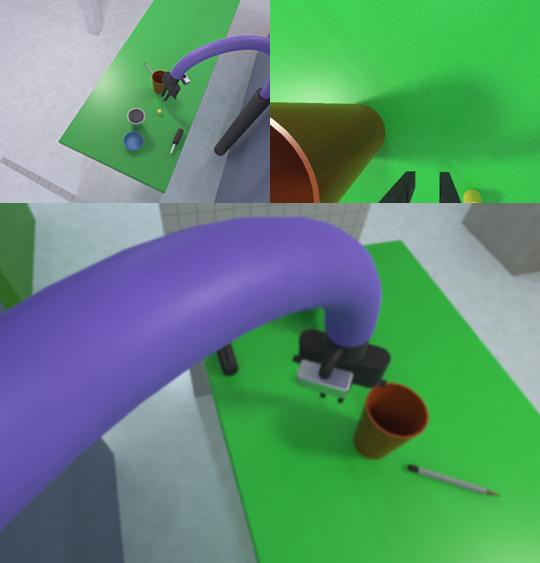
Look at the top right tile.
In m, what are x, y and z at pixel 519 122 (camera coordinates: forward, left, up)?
(0.151, -0.112, -0.021)

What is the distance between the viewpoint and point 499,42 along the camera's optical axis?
151 millimetres

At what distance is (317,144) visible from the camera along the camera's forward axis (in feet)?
0.313

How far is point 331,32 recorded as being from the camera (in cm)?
19.9

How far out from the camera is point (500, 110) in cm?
15.5

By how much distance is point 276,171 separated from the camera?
0.151 meters

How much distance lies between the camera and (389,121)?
0.190m

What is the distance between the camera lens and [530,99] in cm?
14.6

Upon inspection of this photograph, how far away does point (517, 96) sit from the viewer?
5.89 inches

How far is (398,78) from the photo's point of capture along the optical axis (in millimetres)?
183
